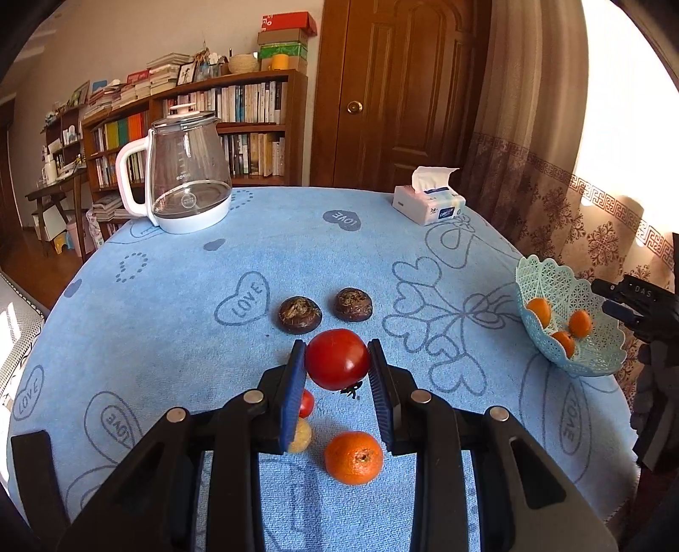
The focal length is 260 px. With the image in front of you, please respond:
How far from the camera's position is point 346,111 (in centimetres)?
111.6

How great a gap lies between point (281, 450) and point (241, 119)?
133.2cm

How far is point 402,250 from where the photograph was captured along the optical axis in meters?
0.376

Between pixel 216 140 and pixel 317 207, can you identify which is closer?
pixel 216 140

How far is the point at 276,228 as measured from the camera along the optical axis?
39.3cm

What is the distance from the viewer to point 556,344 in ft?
0.603

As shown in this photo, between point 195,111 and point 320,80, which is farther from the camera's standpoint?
point 320,80

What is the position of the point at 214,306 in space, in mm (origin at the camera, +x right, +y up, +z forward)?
(-132, -28, 259)

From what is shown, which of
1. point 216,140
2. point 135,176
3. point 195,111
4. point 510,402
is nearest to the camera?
point 510,402

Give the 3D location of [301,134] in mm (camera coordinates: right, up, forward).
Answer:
(-179, 728, 1160)

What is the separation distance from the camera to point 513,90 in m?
0.614

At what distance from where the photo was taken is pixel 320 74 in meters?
1.004

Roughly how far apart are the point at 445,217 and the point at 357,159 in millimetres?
940

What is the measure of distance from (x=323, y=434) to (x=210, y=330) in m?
0.146

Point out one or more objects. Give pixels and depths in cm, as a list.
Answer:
- red tomato (338, 359): 10.7 cm
- blue bench (170, 306): 24.7 cm

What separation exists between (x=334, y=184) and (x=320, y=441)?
1.349 metres

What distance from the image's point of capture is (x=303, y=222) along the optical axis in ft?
1.369

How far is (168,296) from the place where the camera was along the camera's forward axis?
0.842 ft
